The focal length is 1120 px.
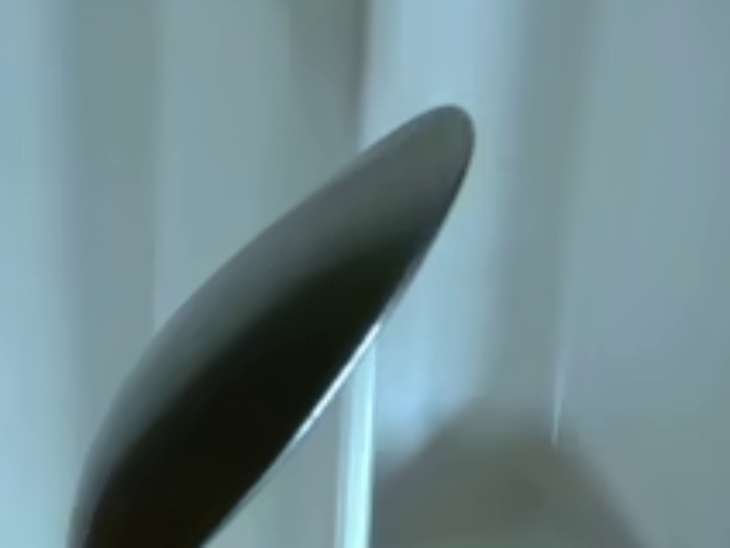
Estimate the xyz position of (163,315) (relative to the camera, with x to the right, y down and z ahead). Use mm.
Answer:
(-35, 7, 190)

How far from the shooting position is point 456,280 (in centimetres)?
21.8

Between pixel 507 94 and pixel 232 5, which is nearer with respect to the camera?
pixel 232 5

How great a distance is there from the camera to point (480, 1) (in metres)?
0.203

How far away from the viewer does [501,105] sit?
211mm

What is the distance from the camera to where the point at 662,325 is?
0.682 feet

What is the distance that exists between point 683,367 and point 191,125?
0.094 meters

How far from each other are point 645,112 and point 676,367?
0.144ft

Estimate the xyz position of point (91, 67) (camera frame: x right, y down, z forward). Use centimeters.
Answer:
(-4.3, -3.3, 17.3)

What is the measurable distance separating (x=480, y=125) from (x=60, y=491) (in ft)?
0.327

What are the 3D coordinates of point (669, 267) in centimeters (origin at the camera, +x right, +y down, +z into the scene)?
(5.0, -0.1, 20.5)

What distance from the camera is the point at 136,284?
186 millimetres

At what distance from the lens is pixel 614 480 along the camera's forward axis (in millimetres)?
222

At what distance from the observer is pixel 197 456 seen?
0.084 m

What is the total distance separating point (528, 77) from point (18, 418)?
0.109 m

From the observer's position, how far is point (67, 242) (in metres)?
0.180

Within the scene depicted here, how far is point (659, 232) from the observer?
205mm

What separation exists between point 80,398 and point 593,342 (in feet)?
0.310

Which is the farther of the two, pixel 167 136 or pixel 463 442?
pixel 463 442

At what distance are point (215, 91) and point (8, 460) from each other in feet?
0.239
